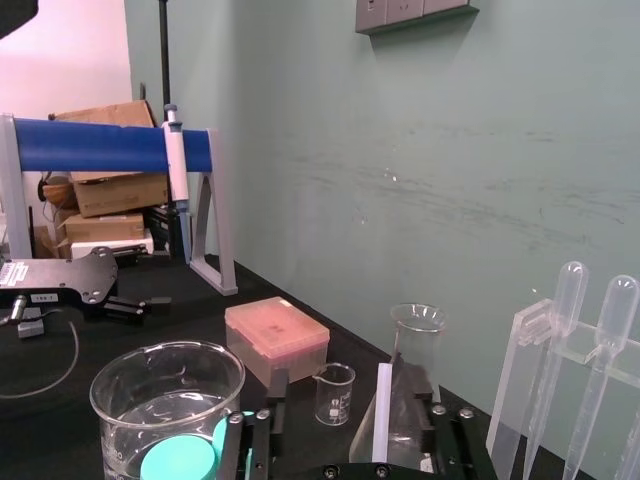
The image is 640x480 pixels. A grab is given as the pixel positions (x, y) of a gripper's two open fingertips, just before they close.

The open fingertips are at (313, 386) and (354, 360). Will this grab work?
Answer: No

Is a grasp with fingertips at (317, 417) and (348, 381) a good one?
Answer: Yes

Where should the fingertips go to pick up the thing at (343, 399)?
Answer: [[302, 394], [362, 401]]

